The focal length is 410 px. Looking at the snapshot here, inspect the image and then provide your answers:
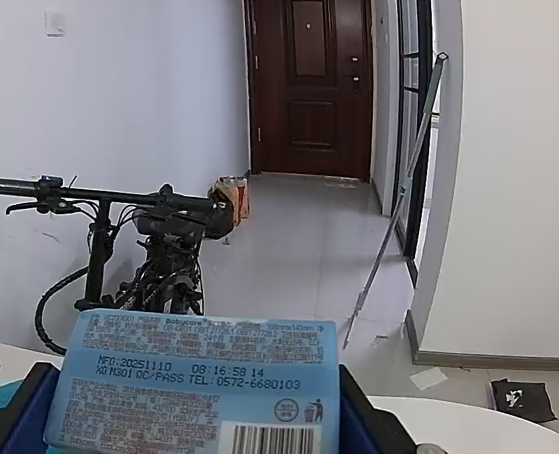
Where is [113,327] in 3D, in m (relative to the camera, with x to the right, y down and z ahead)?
(-0.044, 0.027, 0.102)

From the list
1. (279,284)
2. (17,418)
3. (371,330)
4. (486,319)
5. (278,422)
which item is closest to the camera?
(17,418)

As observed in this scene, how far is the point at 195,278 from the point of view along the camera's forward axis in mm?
1626

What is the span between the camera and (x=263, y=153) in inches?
164.93

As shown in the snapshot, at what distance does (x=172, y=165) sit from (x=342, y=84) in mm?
2292

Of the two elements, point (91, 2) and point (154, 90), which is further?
point (154, 90)

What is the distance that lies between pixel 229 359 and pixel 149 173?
6.219ft

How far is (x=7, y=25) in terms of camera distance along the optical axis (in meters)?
0.839

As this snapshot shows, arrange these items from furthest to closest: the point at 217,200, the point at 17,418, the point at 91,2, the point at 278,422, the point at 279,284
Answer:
the point at 217,200
the point at 279,284
the point at 91,2
the point at 278,422
the point at 17,418

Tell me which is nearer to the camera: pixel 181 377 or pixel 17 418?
pixel 17 418

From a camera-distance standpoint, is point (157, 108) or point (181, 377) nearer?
point (181, 377)

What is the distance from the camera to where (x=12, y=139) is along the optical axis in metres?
0.938

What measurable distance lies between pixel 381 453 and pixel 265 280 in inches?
85.25

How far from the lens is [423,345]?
156.5 centimetres

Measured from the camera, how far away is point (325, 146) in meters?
4.066

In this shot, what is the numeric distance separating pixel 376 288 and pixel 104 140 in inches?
60.64

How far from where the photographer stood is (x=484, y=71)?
1.169m

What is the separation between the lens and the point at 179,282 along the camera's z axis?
4.775ft

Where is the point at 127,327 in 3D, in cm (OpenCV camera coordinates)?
(-4.0, 2.7, 10.2)

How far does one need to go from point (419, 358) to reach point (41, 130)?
5.309ft

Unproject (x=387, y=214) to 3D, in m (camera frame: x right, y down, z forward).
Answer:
(0.884, -0.108, 3.264)

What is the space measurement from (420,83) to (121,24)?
63.81 inches

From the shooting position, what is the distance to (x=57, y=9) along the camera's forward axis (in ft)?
3.440
